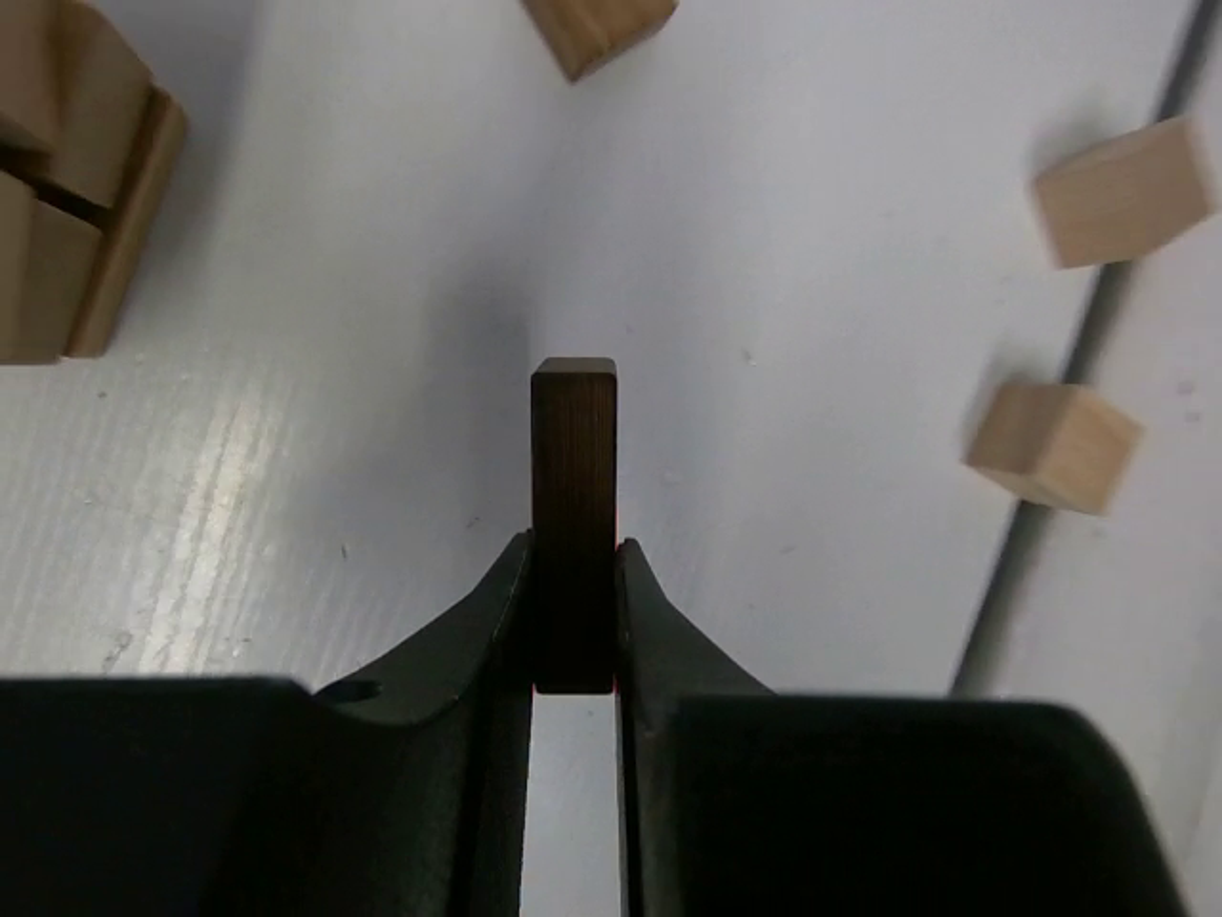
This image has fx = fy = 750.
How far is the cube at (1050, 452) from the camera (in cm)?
22.6
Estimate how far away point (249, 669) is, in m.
0.184
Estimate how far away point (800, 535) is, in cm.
22.4
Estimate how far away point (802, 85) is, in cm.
20.6
